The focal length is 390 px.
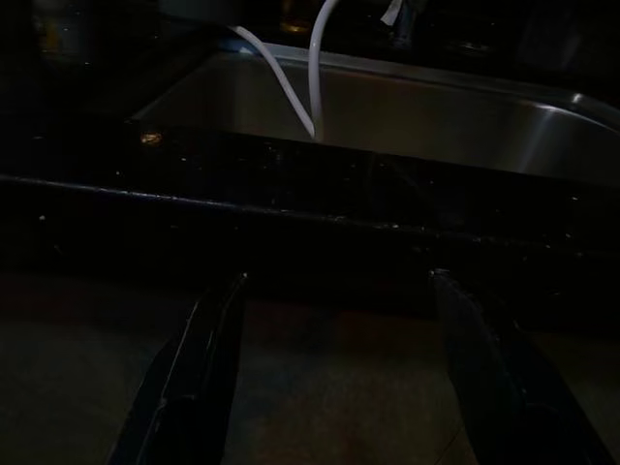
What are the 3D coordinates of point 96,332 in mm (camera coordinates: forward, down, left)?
(192, 56, 109)

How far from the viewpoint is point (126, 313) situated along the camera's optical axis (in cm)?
18.2

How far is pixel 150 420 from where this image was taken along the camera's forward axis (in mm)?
63

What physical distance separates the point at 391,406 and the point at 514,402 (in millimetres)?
162

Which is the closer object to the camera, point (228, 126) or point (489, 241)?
point (489, 241)

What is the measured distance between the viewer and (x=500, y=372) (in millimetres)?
73

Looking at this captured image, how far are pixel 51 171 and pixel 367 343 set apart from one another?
15.1 cm

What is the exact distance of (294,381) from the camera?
20.3 cm

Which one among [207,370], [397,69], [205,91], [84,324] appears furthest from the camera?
[397,69]

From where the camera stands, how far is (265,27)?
559 millimetres

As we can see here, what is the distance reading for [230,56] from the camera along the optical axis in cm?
51.9

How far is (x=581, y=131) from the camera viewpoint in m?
0.516

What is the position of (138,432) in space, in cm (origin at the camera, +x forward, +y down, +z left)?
(6.2, 3.4, 2.8)

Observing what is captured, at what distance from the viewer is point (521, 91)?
0.572 metres

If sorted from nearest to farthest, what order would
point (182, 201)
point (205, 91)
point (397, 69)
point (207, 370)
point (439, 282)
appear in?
point (207, 370)
point (439, 282)
point (182, 201)
point (205, 91)
point (397, 69)

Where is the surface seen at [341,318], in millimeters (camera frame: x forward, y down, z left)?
(179, 45, -13)

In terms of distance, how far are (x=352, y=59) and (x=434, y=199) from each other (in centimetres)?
44.9

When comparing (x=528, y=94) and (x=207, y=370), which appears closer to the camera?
(x=207, y=370)

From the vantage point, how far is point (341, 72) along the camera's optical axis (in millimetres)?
556

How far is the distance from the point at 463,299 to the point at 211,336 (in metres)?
0.058

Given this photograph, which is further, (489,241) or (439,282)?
(489,241)

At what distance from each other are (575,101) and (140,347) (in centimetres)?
63.0

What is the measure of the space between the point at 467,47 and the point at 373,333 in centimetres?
56.1
